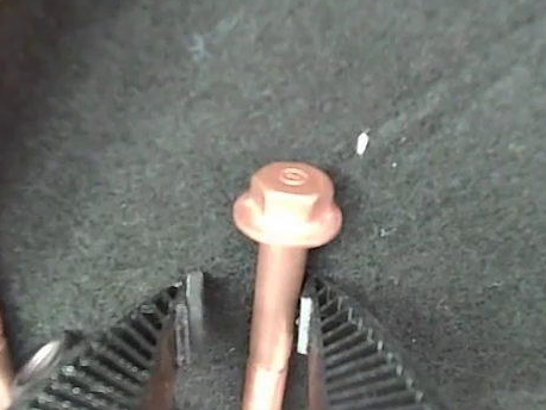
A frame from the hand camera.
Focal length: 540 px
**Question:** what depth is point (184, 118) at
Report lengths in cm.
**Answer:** 12.6cm.

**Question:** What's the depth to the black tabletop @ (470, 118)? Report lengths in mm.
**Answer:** 126mm.

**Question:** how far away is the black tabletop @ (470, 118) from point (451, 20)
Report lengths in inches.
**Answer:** 0.9in.

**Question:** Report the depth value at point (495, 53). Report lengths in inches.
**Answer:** 4.7in.

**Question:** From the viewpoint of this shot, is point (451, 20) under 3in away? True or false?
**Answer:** False.

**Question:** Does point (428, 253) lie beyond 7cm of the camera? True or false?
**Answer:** True.

